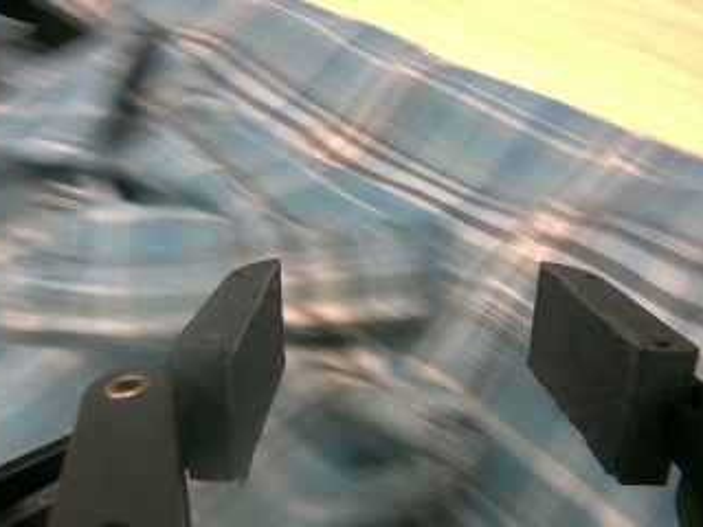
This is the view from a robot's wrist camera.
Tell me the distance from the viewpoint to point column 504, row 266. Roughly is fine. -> It's about 6 inches away.
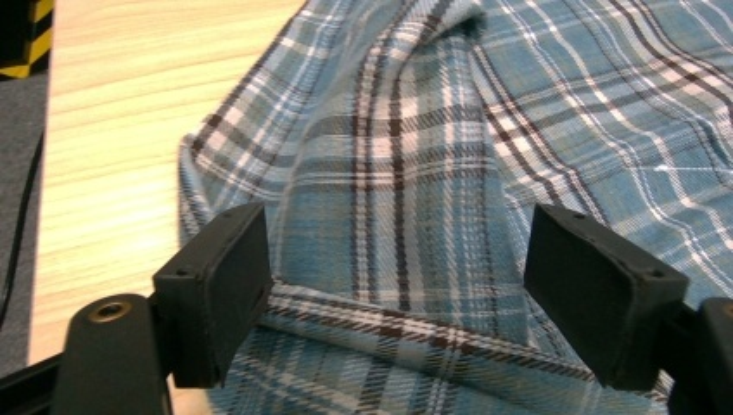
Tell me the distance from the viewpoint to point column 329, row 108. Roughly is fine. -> It's about 5 inches away.
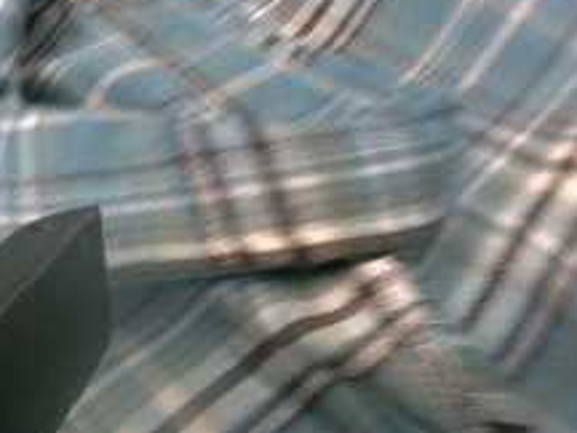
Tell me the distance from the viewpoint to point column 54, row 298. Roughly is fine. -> It's about 3 inches away.
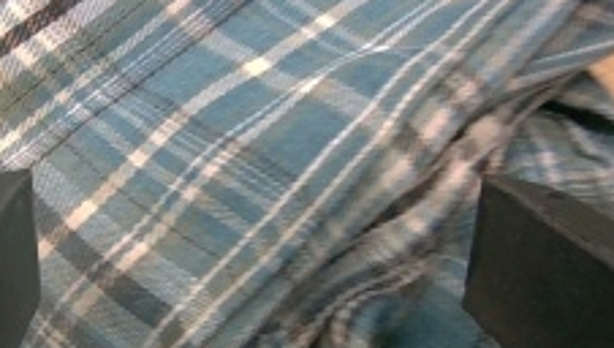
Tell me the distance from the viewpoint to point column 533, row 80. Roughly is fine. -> It's about 6 inches away.
